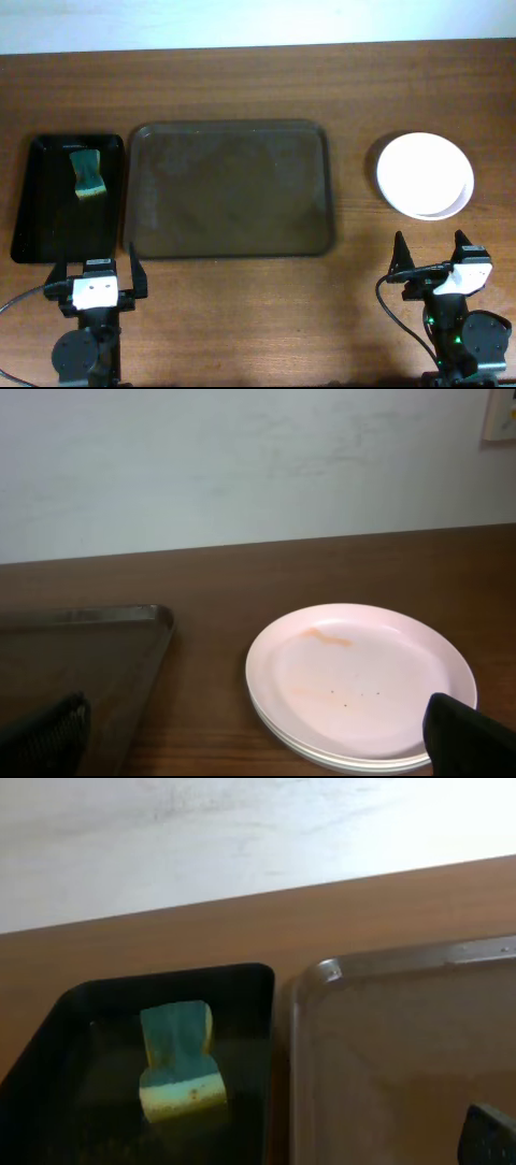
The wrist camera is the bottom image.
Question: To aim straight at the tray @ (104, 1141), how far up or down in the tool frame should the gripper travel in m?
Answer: Down: 0.176 m.

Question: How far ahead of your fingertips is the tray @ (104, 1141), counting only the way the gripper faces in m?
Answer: 0.165 m.

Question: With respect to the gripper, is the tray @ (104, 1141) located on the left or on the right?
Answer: Left.

